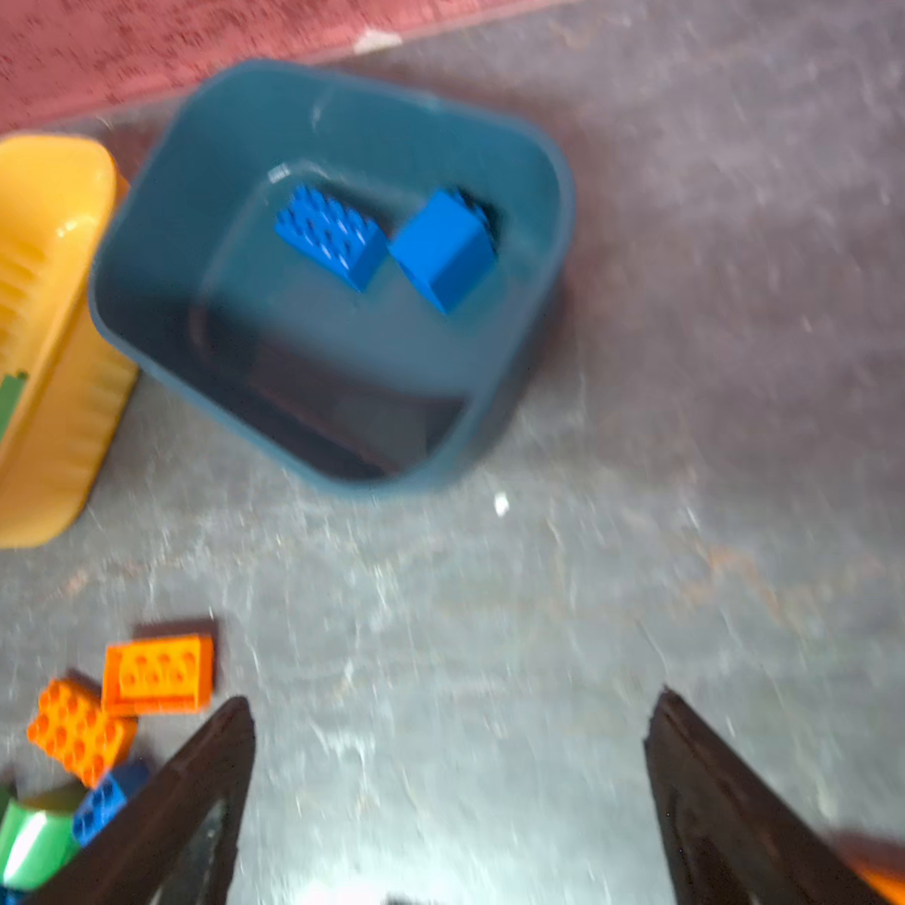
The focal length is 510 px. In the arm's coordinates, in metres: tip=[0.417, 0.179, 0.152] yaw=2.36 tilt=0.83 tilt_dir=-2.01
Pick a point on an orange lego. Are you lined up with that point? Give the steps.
Orange lego: at (87, 740)
Spot straight below the gripper: (550, 658)
Gap right in the picture ≈ -0.250 m
Gap up in the picture ≈ -0.044 m
Picture right, in the arm's axes = (cos(yaw), sin(yaw)) = (cos(2.36), sin(2.36)) = (-0.710, 0.704)
Picture up, in the arm's axes = (-sin(yaw), cos(yaw)) = (-0.704, -0.710)
Move = gap right · picture right + gap up · picture up = -0.250 · (-0.710, 0.704) + (-0.044) · (-0.704, -0.710) = (0.208, -0.145) m
New position = tip + move = (0.417, 0.179) + (0.208, -0.145) = (0.625, 0.034) m
Length of the move = √(0.208² + (-0.145)²) = 0.254 m
Lined up (within 0.02 m)? 0.254 ≥ 0.02, so no
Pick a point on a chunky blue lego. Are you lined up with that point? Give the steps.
Chunky blue lego: at (319, 224)
Spot straight below the gripper: (550, 658)
Gap right in the picture ≈ -0.110 m
Gap up in the picture ≈ 0.215 m
Picture right, in the arm's axes = (cos(yaw), sin(yaw)) = (cos(2.36), sin(2.36)) = (-0.710, 0.704)
Picture up, in the arm's axes = (-sin(yaw), cos(yaw)) = (-0.704, -0.710)
Move = gap right · picture right + gap up · picture up = -0.110 · (-0.710, 0.704) + 0.215 · (-0.704, -0.710) = (-0.073, -0.230) m
New position = tip + move = (0.417, 0.179) + (-0.073, -0.230) = (0.344, -0.051) m
Length of the move = √((-0.073)² + (-0.230)²) = 0.241 m
Lined up (within 0.02 m)? 0.241 ≥ 0.02, so no
